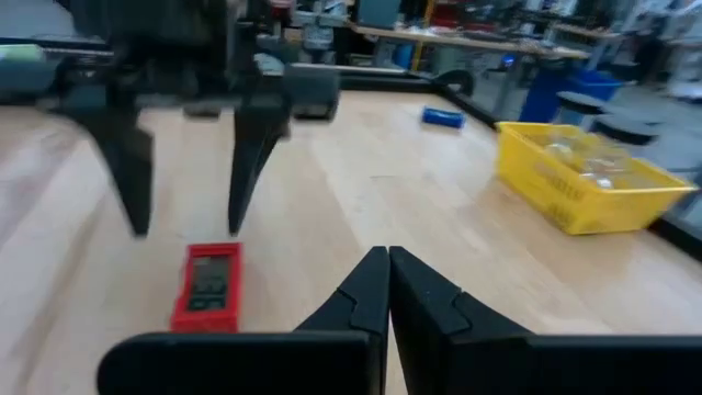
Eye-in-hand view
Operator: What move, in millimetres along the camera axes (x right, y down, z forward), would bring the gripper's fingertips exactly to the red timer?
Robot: -92, 44, 85
